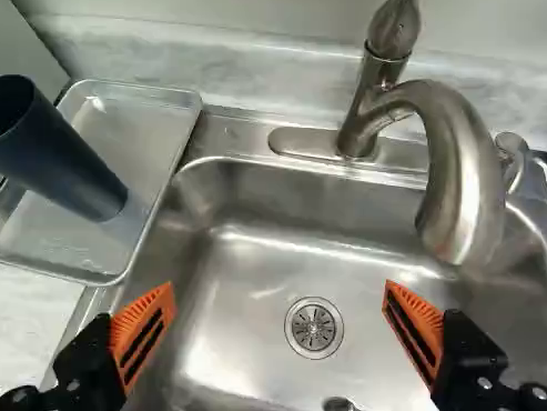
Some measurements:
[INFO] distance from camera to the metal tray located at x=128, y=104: 479 millimeters
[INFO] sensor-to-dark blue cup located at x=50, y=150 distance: 263 millimeters
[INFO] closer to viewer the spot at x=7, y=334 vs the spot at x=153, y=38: The spot at x=7, y=334
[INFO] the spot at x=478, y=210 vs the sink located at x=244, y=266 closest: The spot at x=478, y=210
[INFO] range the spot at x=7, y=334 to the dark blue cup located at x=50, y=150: 238 millimeters
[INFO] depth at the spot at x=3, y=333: 307 millimeters
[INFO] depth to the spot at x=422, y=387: 435 millimeters
